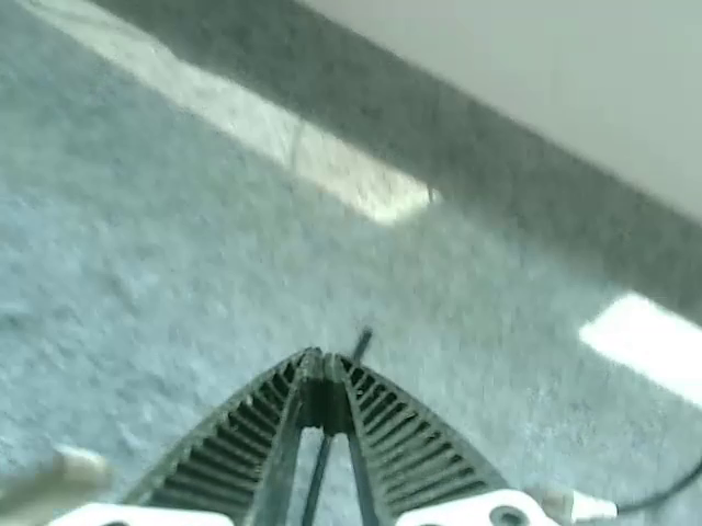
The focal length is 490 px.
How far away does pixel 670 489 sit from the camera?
0.275 m

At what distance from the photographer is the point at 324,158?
29.1cm

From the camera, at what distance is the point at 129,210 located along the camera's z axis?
0.819 feet

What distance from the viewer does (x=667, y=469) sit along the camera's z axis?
0.914ft

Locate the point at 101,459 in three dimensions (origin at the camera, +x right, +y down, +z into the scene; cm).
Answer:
(-11.1, 8.3, 21.0)

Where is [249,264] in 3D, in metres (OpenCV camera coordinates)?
(-0.059, 0.000, 0.256)

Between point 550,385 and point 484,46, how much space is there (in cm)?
23.4

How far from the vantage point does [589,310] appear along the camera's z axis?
0.991 ft

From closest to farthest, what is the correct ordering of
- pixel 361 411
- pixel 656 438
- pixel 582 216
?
pixel 361 411
pixel 656 438
pixel 582 216

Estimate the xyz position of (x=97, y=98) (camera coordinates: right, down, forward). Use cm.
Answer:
(-14.3, -8.9, 26.7)

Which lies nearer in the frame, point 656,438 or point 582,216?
point 656,438

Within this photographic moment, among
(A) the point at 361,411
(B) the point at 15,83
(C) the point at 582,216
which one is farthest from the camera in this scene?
(C) the point at 582,216

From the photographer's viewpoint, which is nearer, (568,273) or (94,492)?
(94,492)

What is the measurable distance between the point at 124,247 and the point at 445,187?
18.4 cm

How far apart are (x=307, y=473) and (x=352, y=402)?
0.475 ft

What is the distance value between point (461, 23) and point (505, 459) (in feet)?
0.923

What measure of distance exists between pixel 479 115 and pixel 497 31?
6.1cm

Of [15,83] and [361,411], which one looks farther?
[15,83]

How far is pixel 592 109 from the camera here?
35.7 centimetres

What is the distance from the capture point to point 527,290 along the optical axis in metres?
0.295

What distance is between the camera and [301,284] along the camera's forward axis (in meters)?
0.260

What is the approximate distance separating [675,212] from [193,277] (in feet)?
1.067

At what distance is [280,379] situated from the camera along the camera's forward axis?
111 mm
